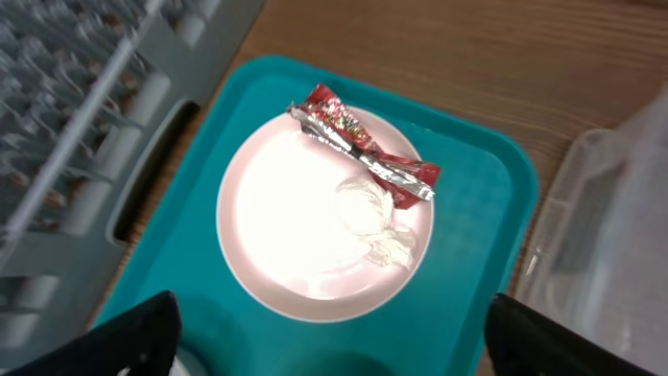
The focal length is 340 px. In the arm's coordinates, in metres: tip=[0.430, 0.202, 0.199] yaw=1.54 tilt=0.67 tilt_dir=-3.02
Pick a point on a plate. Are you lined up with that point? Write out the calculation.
Plate: at (300, 265)
Where the gripper would land if lowered vertically: (358, 281)
Error right in the picture ≈ -0.050 m
Error up in the picture ≈ 0.012 m
Picture right, in the arm's axes = (cos(yaw), sin(yaw)) = (cos(1.54), sin(1.54)) = (0.031, 1.000)
Picture up, in the arm's axes = (-sin(yaw), cos(yaw)) = (-1.000, 0.031)
Move = error right × picture right + error up × picture up = -0.050 × (0.031, 1.000) + 0.012 × (-1.000, 0.031) = (-0.014, -0.050) m
Goal = tip + move = (0.430, 0.202) + (-0.014, -0.050) = (0.416, 0.152) m
Distance to move = √((-0.014)² + (-0.050)²) = 0.052 m
Lined up (within 0.02 m)? 0.052 ≥ 0.02, so no
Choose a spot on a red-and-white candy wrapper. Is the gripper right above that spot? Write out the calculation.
Red-and-white candy wrapper: at (324, 106)
Where the gripper would land if lowered vertically: (358, 281)
Error right in the picture ≈ -0.025 m
Error up in the picture ≈ 0.145 m
Picture right, in the arm's axes = (cos(yaw), sin(yaw)) = (cos(1.54), sin(1.54)) = (0.031, 1.000)
Picture up, in the arm's axes = (-sin(yaw), cos(yaw)) = (-1.000, 0.031)
Move = error right × picture right + error up × picture up = -0.025 × (0.031, 1.000) + 0.145 × (-1.000, 0.031) = (-0.146, -0.021) m
Goal = tip + move = (0.430, 0.202) + (-0.146, -0.021) = (0.284, 0.181) m
Distance to move = √((-0.146)² + (-0.021)²) = 0.148 m
Lined up (within 0.02 m)? 0.148 ≥ 0.02, so no
